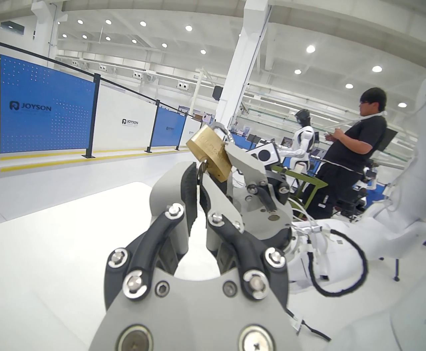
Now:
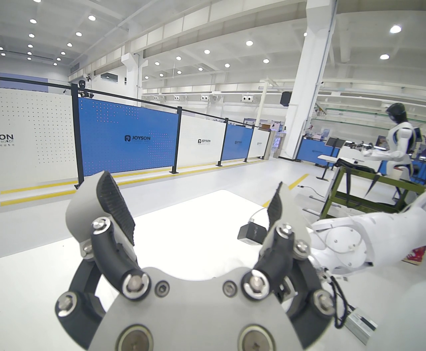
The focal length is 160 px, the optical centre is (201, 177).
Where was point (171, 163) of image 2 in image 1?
[85, 144]
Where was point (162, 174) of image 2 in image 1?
[71, 158]
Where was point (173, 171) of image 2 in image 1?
[87, 155]
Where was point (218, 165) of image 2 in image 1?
[147, 151]
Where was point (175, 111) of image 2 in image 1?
[91, 78]
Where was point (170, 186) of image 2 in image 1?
[82, 173]
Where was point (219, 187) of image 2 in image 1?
[146, 176]
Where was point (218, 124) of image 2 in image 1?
[149, 105]
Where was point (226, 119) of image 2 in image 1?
[157, 101]
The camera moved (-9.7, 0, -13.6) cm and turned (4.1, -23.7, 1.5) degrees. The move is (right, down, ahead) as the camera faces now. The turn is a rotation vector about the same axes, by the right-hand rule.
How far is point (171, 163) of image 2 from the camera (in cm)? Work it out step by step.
In image 1: (85, 144)
Lens distortion: small
Corrected for the turn = (85, 144) rotated by (-4.1, 23.7, -1.5) degrees = (166, 162)
Disparity in x = 166 − 171 = -5 px, too small to triangulate
Depth by eye ≈ 284.3 cm
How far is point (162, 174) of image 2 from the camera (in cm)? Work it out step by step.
In image 1: (71, 158)
Lens distortion: too large to triangulate
Depth by eye ≈ 267.3 cm
